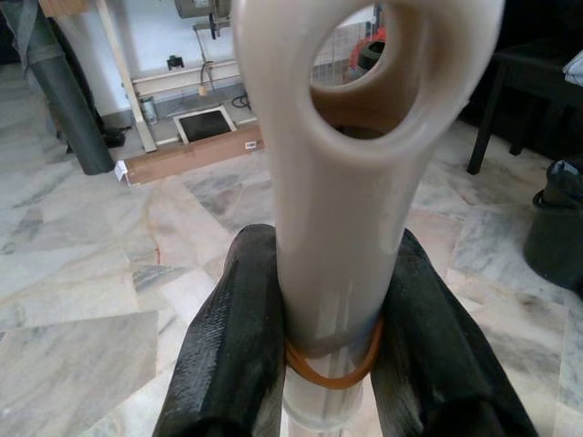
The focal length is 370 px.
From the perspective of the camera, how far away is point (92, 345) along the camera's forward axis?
935 millimetres

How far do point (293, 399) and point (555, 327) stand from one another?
1.066m

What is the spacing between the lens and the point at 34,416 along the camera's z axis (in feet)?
2.677

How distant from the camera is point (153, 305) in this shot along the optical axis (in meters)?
1.019

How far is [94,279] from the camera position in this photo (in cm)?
110.0

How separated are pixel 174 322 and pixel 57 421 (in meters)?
0.309

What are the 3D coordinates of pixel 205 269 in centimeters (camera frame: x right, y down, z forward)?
(-26.7, 15.9, 111.1)

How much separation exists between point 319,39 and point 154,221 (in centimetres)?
132.9

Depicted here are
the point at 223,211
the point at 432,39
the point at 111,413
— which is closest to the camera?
the point at 432,39

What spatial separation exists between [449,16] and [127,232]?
1.338 metres

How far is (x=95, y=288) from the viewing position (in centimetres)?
107.8

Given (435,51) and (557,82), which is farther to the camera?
(557,82)

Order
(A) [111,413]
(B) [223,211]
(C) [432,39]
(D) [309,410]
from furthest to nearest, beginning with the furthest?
(B) [223,211]
(A) [111,413]
(D) [309,410]
(C) [432,39]

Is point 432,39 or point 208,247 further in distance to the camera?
point 208,247

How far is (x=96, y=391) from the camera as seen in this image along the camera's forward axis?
2.791 ft

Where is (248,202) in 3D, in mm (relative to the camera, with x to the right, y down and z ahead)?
(-170, -52, 1354)

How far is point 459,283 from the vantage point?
3.367 ft

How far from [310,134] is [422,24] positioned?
0.027 m

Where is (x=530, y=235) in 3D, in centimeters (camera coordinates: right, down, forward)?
(66.5, 5.3, 104.4)

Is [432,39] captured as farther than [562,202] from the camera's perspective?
No

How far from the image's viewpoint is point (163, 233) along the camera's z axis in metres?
1.248

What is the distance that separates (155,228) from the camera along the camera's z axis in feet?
4.170

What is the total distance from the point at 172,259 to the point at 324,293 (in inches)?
45.74
